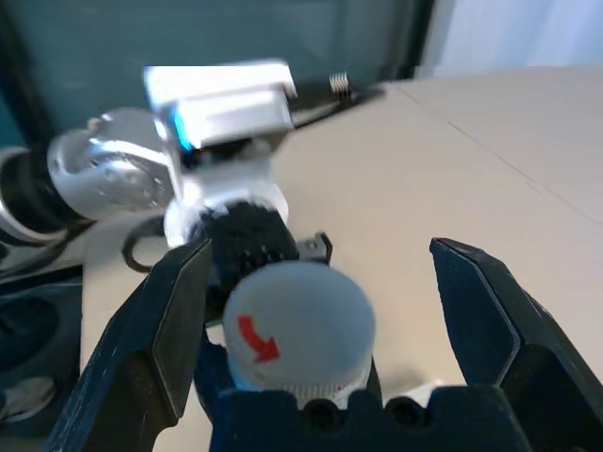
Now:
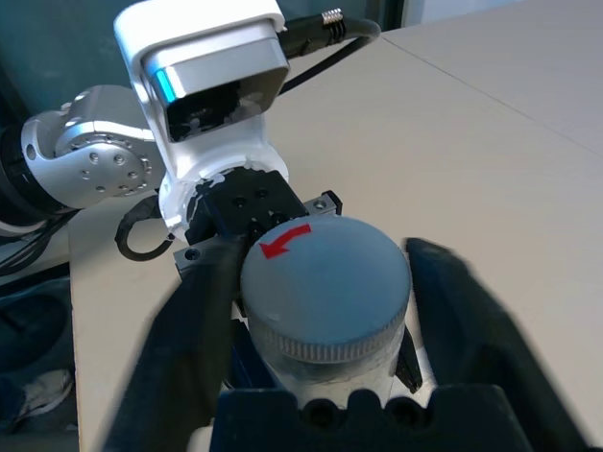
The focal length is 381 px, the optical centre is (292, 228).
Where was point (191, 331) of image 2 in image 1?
on the gripper
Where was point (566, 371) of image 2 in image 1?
hidden
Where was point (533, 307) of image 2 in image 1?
hidden
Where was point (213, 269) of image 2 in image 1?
on the gripper
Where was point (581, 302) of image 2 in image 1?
hidden
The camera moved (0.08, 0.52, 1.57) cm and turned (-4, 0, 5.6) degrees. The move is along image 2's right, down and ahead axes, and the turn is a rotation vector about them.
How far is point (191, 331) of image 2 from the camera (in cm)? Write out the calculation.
In image 1: it moves with the camera, so can't triangulate
Depth ≈ 8.0 cm
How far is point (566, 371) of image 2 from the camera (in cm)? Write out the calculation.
In image 1: hidden, so can't triangulate
Depth ≈ 27.2 cm
